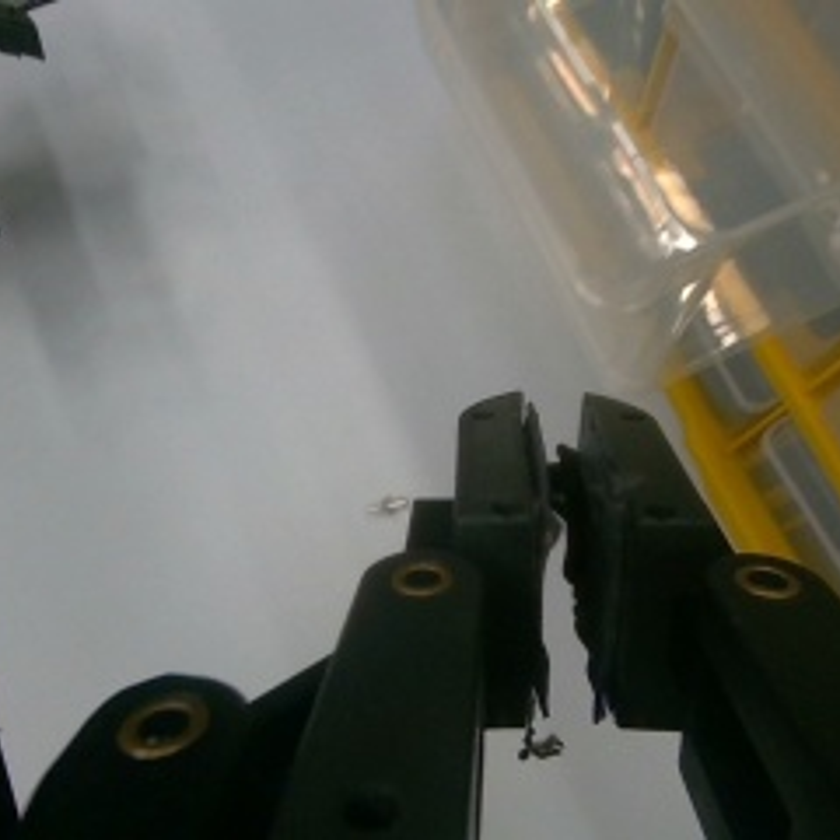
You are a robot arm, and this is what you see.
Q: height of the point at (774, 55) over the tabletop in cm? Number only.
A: 20
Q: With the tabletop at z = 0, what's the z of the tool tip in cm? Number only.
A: 27
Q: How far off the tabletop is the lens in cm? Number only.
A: 38
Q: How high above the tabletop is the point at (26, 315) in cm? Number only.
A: 0
